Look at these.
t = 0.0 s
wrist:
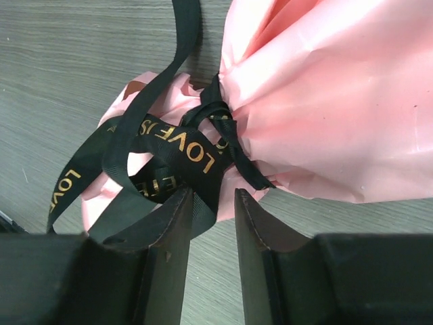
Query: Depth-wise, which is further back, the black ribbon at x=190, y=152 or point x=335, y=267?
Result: The black ribbon at x=190, y=152
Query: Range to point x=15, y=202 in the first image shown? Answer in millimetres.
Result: 422 mm
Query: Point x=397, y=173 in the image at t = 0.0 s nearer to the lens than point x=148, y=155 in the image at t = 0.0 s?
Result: Yes
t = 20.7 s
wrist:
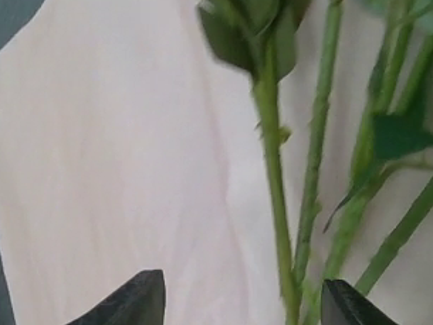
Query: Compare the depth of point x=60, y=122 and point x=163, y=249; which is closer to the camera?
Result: Point x=163, y=249
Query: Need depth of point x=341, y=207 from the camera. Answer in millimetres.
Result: 181 mm
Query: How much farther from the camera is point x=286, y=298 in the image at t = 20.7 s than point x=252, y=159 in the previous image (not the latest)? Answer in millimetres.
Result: 50 mm
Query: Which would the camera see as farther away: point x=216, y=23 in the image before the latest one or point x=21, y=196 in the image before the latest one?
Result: Point x=21, y=196 in the image before the latest one
